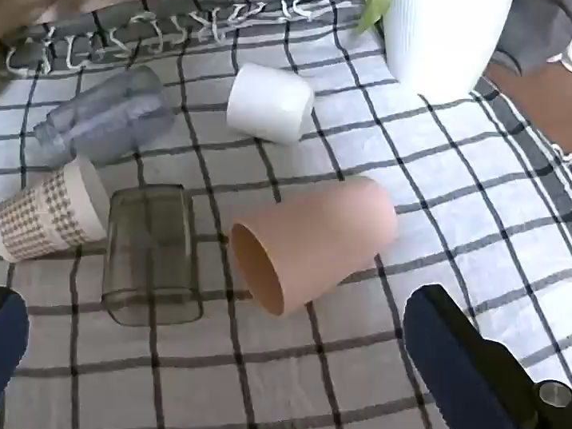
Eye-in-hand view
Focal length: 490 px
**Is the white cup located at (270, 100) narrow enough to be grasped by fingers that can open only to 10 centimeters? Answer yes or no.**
yes

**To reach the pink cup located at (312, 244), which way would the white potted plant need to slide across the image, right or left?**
left

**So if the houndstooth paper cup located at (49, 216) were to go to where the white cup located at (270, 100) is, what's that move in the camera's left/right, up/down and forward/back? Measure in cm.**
17.5 centimeters to the right; 9.4 centimeters up; 6.7 centimeters forward

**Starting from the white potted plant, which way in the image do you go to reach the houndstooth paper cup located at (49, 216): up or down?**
down

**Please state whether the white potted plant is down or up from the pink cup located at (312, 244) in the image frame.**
up

